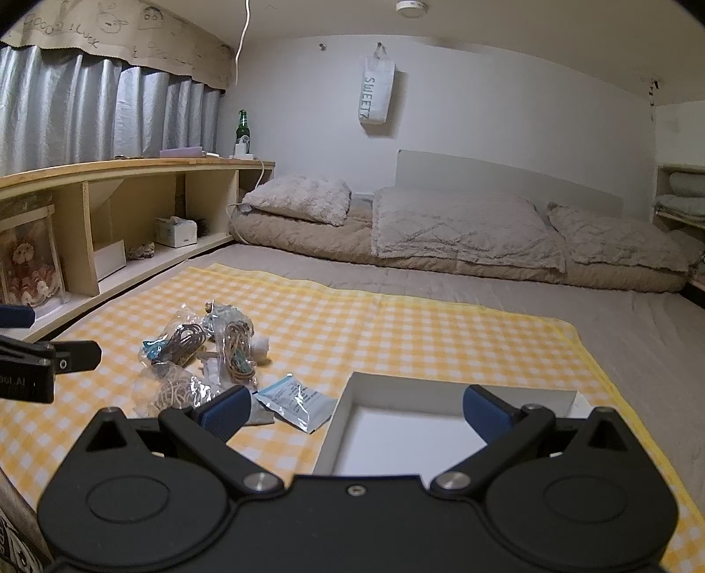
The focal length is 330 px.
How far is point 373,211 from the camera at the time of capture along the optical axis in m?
1.212

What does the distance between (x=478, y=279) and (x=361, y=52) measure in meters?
1.126

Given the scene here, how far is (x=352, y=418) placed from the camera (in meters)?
0.391

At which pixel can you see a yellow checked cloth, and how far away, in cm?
(396, 326), 66.4 cm

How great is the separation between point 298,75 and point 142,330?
4.375 feet

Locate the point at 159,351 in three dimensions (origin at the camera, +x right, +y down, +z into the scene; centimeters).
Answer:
(-30.7, 6.9, 43.0)

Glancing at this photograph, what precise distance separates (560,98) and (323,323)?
1.481m

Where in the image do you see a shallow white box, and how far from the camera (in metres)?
[422,392], 0.409 metres

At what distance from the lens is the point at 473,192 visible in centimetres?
129.7

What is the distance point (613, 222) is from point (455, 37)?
1.070 m

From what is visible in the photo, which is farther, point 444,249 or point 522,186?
point 522,186

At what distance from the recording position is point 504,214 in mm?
1146

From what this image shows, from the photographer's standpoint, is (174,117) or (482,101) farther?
(482,101)

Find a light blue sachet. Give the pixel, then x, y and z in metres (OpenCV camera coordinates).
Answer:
(295, 403), at (-0.080, 0.119, 0.387)

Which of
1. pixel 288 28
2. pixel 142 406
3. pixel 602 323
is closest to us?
pixel 142 406

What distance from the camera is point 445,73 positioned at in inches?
45.05

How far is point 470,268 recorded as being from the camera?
1056mm

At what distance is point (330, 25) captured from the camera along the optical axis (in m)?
1.034

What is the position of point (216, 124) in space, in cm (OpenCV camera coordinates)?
(-72.0, -90.8, 134.4)

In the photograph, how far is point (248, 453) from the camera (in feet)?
1.027
